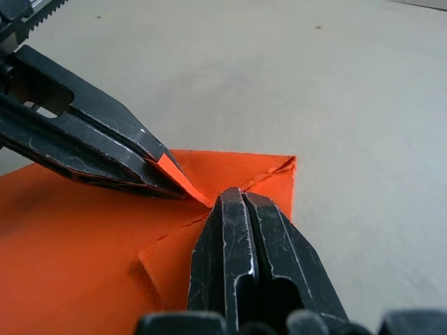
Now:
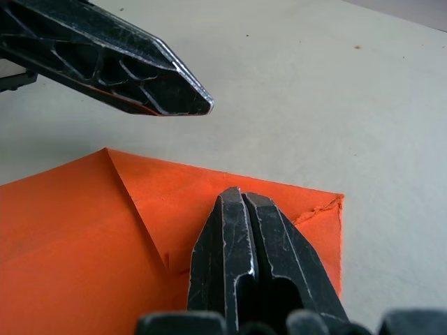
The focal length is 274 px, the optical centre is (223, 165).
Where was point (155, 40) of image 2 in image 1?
moved
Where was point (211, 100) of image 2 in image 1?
moved
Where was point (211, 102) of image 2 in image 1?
moved
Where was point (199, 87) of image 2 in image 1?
moved
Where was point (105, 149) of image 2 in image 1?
hidden
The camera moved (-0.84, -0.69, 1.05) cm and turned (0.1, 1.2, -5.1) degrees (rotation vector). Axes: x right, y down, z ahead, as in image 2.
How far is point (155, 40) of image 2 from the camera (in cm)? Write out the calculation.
Match in image 1: it moved, so can't triangulate
Depth ≈ 9.0 cm
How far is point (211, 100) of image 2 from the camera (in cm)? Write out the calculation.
Match in image 1: it moved, so can't triangulate
Depth ≈ 10.0 cm
